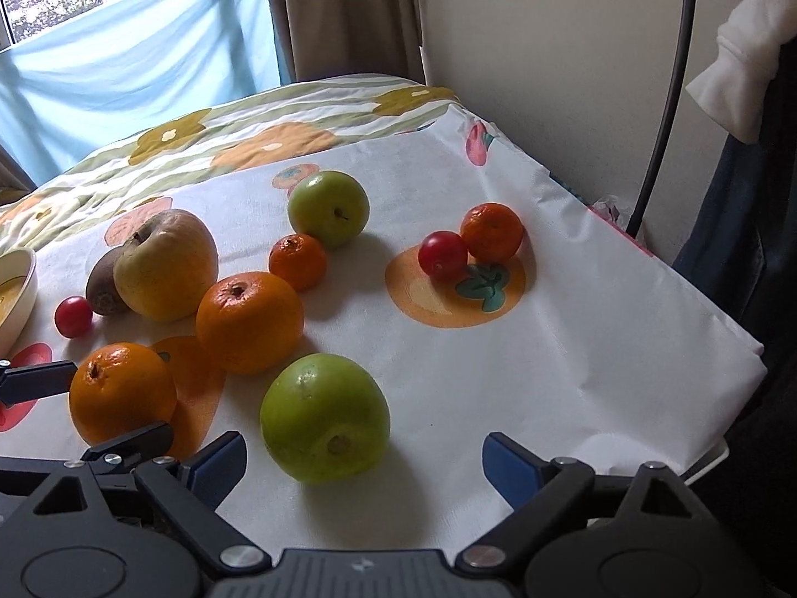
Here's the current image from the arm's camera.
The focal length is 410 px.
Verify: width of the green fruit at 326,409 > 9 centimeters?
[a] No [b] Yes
[a]
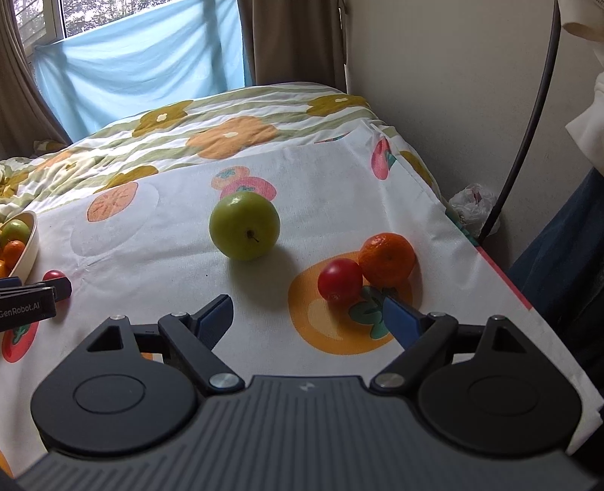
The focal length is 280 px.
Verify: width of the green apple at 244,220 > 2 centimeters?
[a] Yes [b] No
[a]
